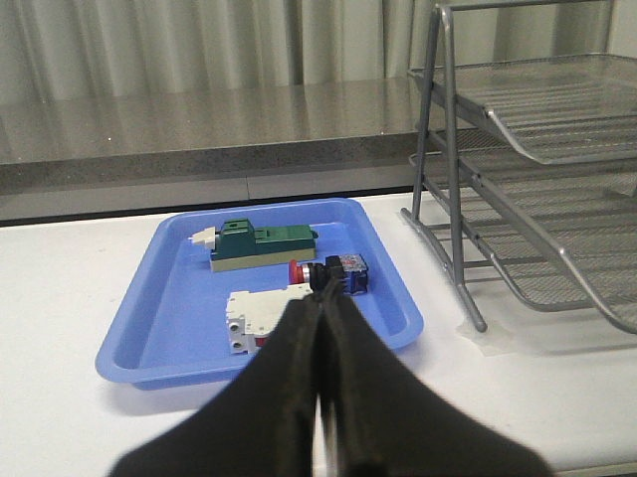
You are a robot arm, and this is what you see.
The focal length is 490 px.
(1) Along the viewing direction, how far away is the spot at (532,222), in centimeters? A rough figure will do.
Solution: 33 cm, roughly.
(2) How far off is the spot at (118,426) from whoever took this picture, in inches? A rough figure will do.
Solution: Close to 14 in.
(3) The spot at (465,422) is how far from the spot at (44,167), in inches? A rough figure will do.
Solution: About 30 in.
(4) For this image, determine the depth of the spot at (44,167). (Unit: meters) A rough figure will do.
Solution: That's 0.69 m.
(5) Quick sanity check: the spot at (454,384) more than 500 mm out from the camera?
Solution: no
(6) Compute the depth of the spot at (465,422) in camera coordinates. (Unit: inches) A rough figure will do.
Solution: That's 3 in.
